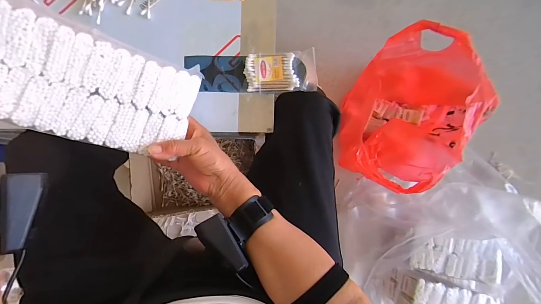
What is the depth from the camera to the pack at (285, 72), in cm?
43.2
